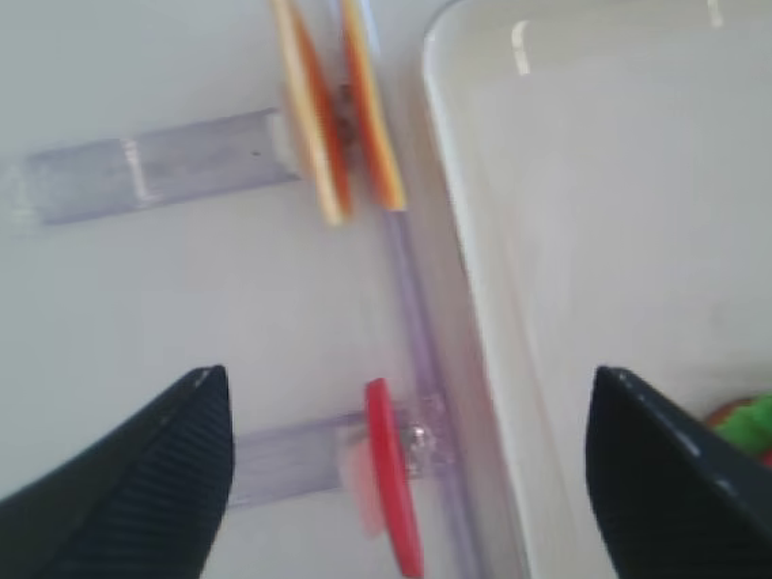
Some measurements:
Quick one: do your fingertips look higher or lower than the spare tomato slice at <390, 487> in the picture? higher
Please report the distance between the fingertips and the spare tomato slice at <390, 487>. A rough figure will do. approximately 13 cm
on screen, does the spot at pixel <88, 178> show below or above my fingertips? above
